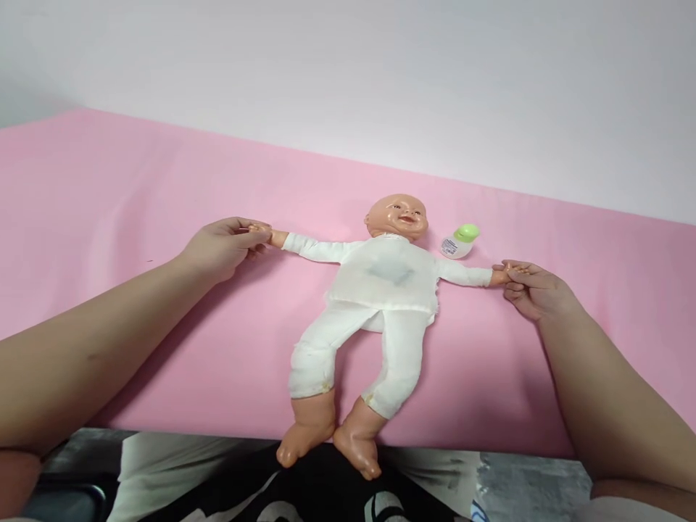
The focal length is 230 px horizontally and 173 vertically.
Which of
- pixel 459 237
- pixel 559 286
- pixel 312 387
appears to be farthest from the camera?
pixel 459 237

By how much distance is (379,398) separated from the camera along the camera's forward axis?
23.8 cm

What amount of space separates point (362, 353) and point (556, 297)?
307 millimetres

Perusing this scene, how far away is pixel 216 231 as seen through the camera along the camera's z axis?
359mm

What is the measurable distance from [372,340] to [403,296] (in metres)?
0.094

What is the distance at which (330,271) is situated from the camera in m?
0.404

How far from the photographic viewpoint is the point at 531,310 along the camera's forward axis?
33.0 centimetres

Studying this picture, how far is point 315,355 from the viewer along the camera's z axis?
261 mm

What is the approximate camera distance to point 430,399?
0.271m

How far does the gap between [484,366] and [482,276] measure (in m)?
0.185

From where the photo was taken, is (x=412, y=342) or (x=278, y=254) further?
(x=278, y=254)

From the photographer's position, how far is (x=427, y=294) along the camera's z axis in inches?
12.85

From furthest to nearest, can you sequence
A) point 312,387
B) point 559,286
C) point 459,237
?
1. point 459,237
2. point 559,286
3. point 312,387

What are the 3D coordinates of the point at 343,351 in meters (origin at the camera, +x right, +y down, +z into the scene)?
(-0.005, 0.164, 0.315)

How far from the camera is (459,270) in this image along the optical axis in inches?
14.88

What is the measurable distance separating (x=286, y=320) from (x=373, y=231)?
0.239 meters

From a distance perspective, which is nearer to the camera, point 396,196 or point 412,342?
point 412,342

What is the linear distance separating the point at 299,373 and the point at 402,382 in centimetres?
11.3

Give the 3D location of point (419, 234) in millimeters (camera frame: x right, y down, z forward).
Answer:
(123, -61, 373)

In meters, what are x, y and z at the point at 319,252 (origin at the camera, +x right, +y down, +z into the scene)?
(-0.047, -0.020, 0.408)

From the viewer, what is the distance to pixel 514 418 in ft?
0.836

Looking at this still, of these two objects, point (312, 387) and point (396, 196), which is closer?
point (312, 387)

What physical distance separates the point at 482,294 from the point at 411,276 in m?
0.172
